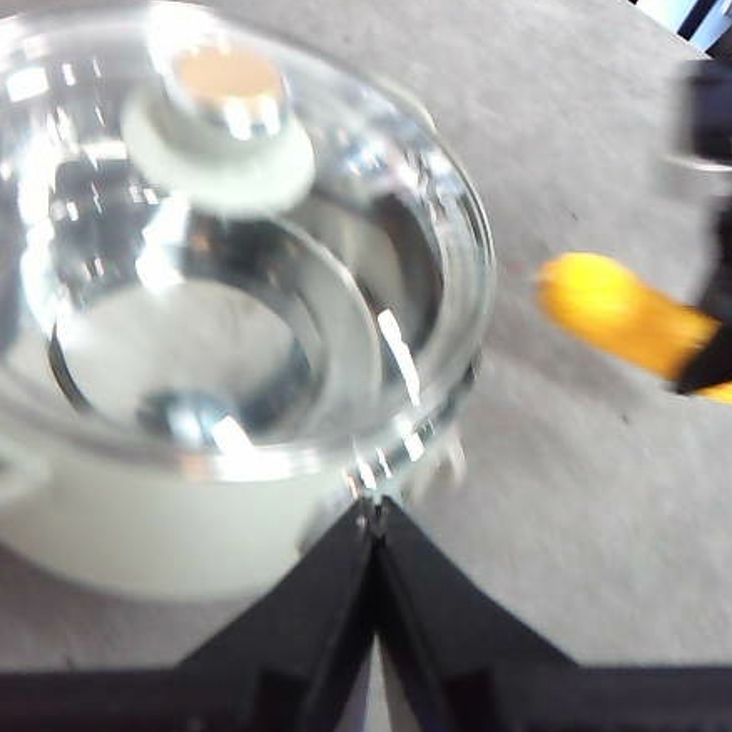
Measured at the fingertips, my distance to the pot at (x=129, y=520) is 16 cm.
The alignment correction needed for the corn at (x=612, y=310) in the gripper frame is 12 cm to the right and 4 cm down.
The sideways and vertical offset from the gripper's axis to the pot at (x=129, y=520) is 9 cm to the left and 7 cm down.
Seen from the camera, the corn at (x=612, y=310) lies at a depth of 39 cm.
